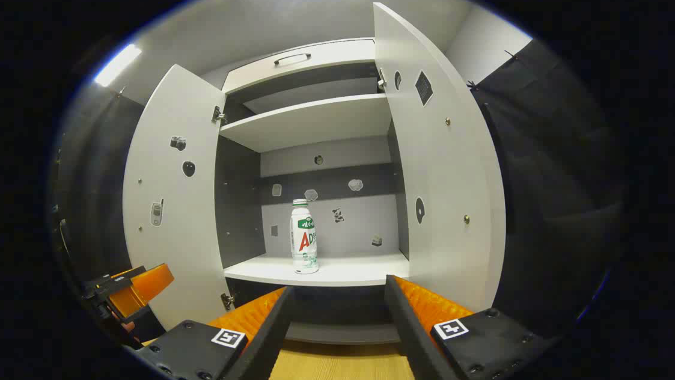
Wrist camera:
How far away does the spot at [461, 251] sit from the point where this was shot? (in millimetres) about 117mm
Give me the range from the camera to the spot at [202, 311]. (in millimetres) about 265mm
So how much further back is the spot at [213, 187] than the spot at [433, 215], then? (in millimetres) about 219mm
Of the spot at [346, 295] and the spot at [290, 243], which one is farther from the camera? the spot at [290, 243]
